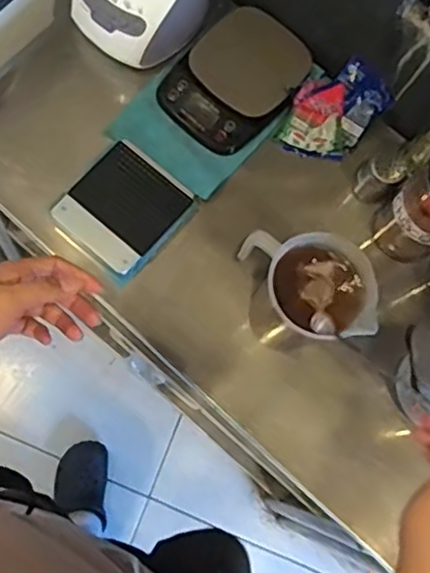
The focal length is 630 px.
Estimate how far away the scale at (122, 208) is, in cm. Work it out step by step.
Edge pixels: (156, 166), (84, 248)
True span ≈ 14.5 cm
Apparent span = √((156 - 84)² + (248 - 166)²) = 109 px
Distance from the camera = focal length · true span / apparent span = 630 · 14.5 / 109 = 83.8 cm
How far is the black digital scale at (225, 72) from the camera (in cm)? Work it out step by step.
Edge pixels: (285, 26), (188, 134)
True span ≈ 19.9 cm
Apparent span = √((285 - 188)² + (134 - 26)²) = 145 px
Distance from the camera = focal length · true span / apparent span = 630 · 19.9 / 145 = 86.5 cm
